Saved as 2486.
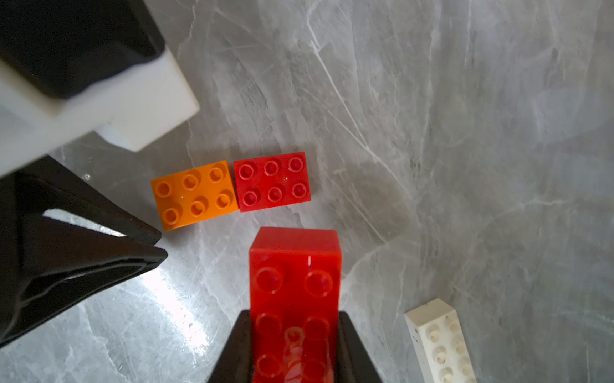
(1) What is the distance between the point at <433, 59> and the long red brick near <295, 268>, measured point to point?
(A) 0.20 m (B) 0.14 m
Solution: (A) 0.20 m
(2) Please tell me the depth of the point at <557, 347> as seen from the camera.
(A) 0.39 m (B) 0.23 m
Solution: (B) 0.23 m
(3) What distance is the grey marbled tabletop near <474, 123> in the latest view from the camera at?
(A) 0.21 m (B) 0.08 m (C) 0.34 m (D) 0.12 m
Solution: (A) 0.21 m
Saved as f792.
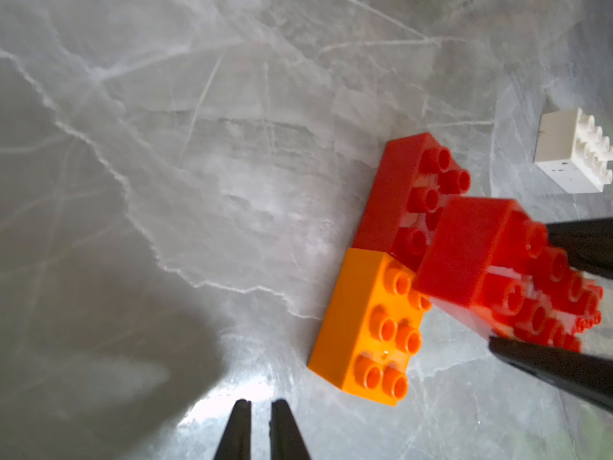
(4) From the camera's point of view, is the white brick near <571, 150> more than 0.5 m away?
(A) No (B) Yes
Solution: (A) No
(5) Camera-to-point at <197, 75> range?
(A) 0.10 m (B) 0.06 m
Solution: (A) 0.10 m
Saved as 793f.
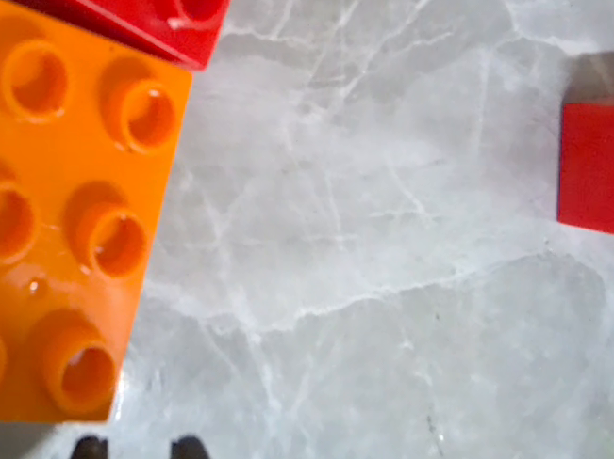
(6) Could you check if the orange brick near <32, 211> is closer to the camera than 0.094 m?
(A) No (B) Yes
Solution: (B) Yes
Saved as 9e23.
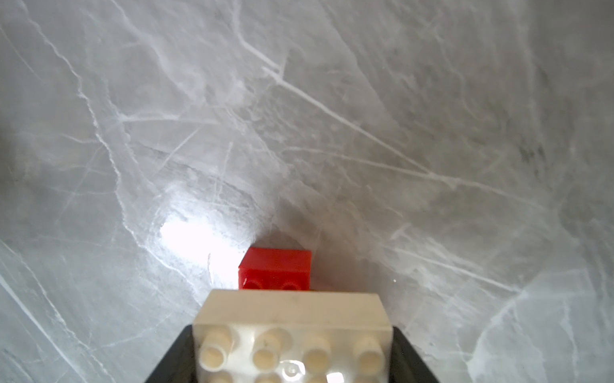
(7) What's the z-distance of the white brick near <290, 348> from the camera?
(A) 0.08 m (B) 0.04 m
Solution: (A) 0.08 m
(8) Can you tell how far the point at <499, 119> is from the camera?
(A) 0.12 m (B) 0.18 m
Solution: (A) 0.12 m
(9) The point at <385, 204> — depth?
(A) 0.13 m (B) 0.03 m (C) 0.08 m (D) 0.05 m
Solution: (A) 0.13 m
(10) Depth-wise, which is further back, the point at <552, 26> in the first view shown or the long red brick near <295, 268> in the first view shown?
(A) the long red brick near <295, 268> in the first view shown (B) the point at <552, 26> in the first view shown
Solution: (B) the point at <552, 26> in the first view shown
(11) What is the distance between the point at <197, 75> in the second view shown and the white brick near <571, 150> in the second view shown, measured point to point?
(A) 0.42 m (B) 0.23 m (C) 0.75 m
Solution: (B) 0.23 m
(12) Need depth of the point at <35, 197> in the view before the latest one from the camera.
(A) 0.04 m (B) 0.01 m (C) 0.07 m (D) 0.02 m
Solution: (C) 0.07 m
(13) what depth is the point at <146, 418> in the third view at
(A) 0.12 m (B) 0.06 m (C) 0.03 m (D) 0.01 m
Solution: (A) 0.12 m
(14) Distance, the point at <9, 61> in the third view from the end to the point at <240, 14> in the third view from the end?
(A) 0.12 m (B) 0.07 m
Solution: (B) 0.07 m
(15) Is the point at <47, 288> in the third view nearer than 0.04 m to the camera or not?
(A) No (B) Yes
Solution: (A) No
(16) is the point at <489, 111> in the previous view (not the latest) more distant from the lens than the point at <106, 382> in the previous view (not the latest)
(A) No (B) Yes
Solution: (B) Yes
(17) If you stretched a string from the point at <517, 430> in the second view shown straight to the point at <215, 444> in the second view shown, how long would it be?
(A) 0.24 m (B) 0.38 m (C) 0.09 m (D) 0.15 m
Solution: (A) 0.24 m
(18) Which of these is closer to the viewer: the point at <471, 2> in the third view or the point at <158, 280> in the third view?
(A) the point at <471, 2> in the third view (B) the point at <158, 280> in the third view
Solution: (B) the point at <158, 280> in the third view
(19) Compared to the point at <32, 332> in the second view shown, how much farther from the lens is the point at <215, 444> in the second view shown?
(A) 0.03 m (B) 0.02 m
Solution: (A) 0.03 m
